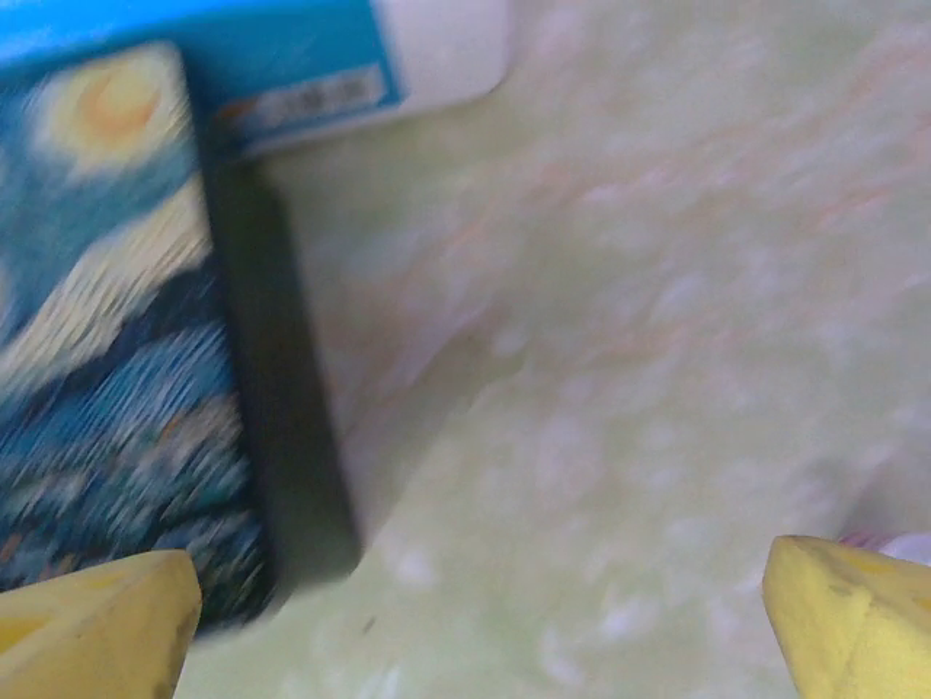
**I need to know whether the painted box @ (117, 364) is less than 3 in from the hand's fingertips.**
no

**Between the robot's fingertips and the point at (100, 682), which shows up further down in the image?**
In the image, the point at (100, 682) appears further down.

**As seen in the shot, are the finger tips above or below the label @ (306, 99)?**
In the shot, the finger tips are below the label @ (306, 99).

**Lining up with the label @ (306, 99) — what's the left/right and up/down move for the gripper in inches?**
Jog 2.7 in to the left and 2.7 in up.

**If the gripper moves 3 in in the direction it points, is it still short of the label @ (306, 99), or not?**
yes

